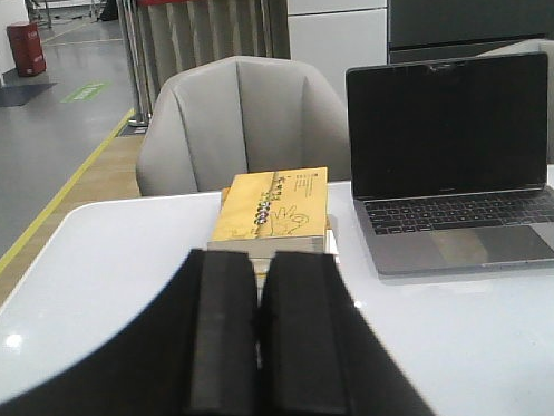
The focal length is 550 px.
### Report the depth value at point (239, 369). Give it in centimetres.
about 8.2 centimetres

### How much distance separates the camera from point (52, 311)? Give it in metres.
about 0.677 metres

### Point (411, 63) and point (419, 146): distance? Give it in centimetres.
about 12.7 centimetres

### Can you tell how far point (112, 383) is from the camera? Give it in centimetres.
about 7.3 centimetres

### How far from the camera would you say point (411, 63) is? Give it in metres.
about 0.812 metres

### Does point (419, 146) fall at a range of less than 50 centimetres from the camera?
no

